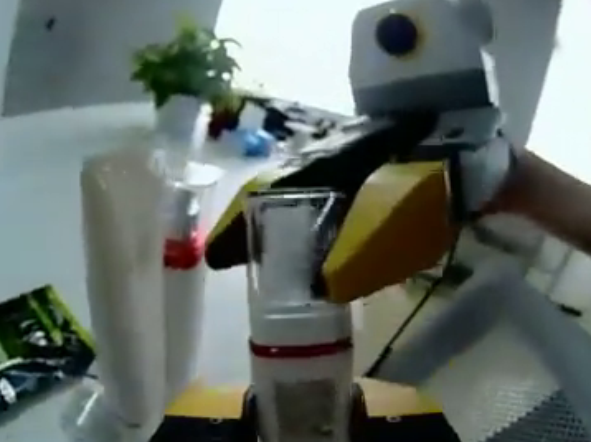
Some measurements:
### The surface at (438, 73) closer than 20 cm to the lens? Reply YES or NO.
YES

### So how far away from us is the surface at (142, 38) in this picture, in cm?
219 cm

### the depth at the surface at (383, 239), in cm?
8 cm

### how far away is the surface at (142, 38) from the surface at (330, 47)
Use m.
1.39 m

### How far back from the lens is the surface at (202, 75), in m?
0.92 m

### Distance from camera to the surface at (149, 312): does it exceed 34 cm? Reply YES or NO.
NO

